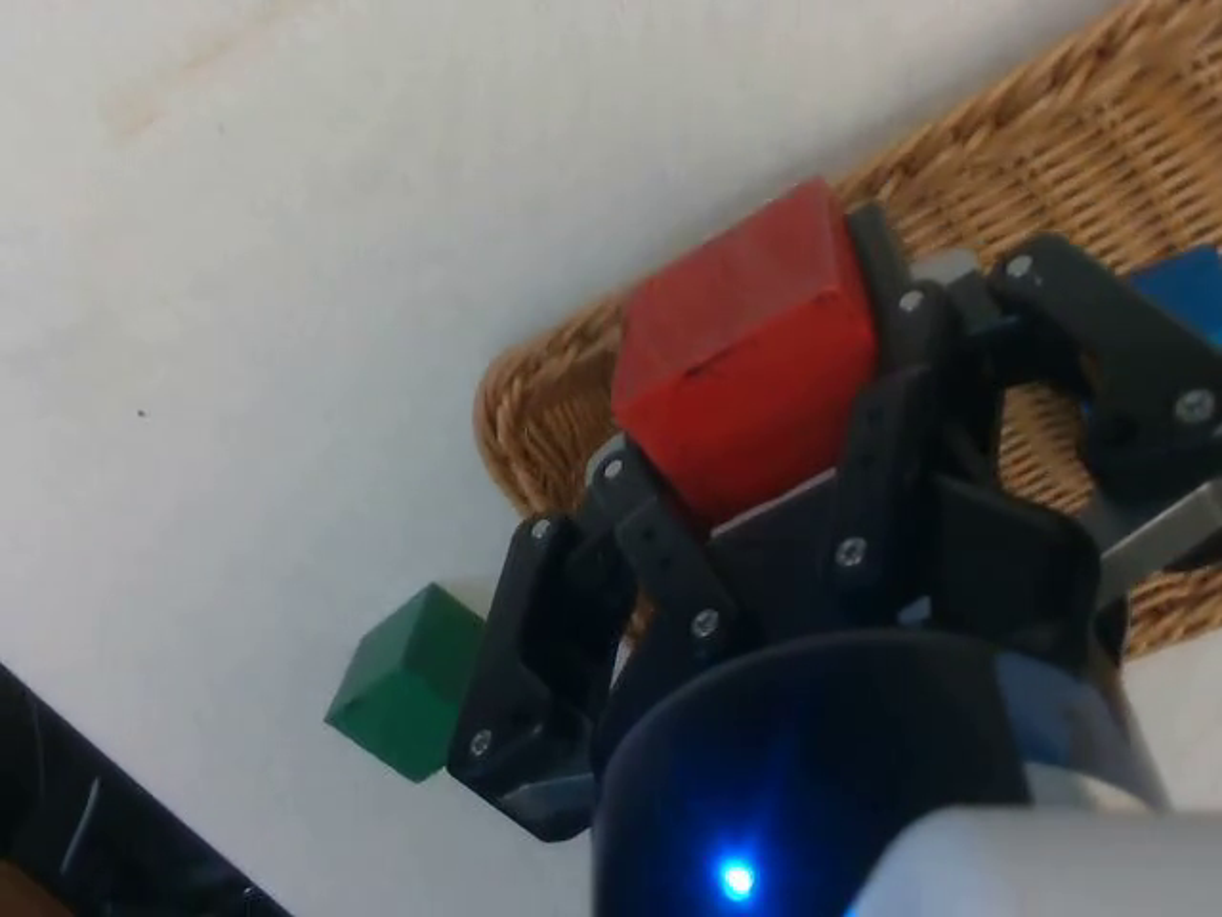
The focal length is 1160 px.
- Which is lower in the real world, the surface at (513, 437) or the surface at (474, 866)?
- Of the surface at (513, 437) and the surface at (474, 866), the surface at (474, 866) is lower.
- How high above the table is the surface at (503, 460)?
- Relative to the table, the height of the surface at (503, 460) is 0.064 metres.
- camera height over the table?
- The lens's height over the table is 0.355 metres.
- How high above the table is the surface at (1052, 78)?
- Relative to the table, the height of the surface at (1052, 78) is 0.060 metres.
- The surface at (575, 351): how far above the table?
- Relative to the table, the height of the surface at (575, 351) is 0.063 metres.
